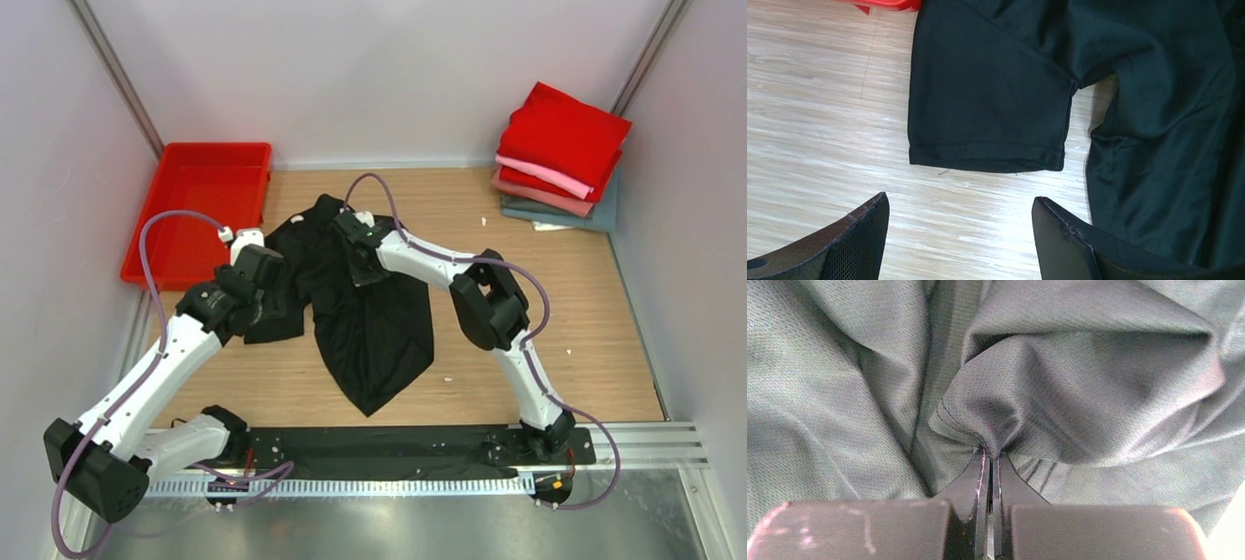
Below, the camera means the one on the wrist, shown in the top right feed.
1. Would the tool's pointing direction hit within 1 inch of the flat sleeve at <987, 108>? (Y/N)
N
2. Along the approach axis, how far is the flat sleeve at <987, 108> ahead of the jaws (inches)? Leave out the unit.
5.6
